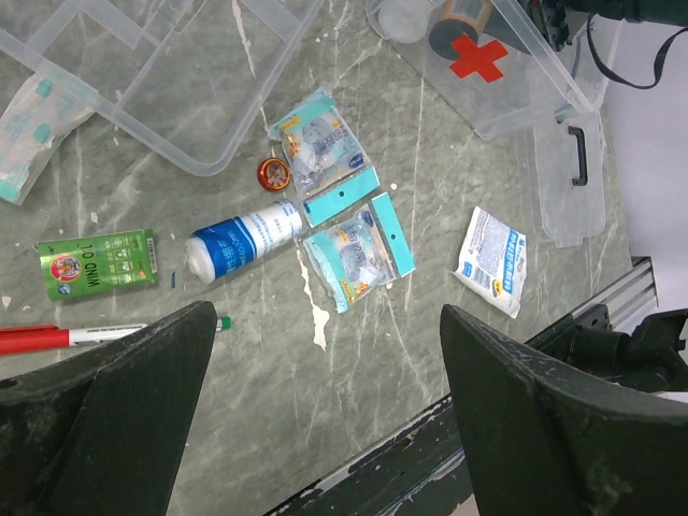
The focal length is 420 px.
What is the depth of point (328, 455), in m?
0.358
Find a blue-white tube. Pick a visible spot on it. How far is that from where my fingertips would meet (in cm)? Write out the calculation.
Where the fingertips would meet: at (346, 314), depth ≈ 14.9 cm
Blue-white tube: at (230, 244), depth ≈ 28.4 cm
Ahead = object depth - fingertip depth = 28.4 - 14.9 = 13.5 cm
Right of the fingertips ≈ -7.7 cm
Down from the fingertips ≈ -3.0 cm
Distance = √(ahead² + right² + down²) = √(13.5² + (-7.7)² + (-3.0)²) = 15.8 cm
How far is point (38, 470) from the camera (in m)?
0.064
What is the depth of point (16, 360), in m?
0.242
